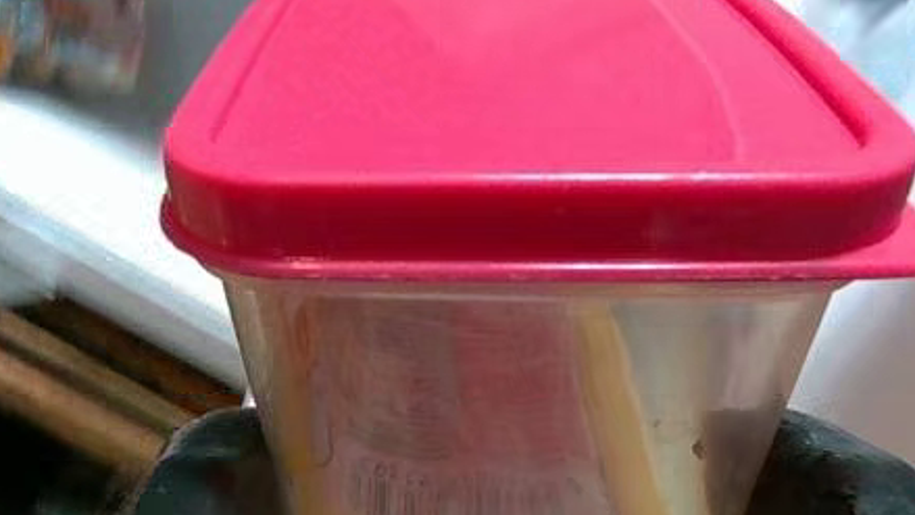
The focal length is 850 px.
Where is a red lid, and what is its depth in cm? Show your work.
Position in the image: (428, 109)
Edges: (180, 108), (888, 108)
Apparent size = 888 − 180 = 708 px
Physical size ≈ 6.1 cm
Depth = focal length × physical size / apparent size = 850 × 6.1 / 708 = 7.3 cm
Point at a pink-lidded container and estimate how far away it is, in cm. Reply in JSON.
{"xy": [530, 199], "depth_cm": 6.1}
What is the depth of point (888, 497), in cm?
6.9
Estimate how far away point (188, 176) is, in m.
0.064
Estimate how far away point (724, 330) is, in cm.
7.0
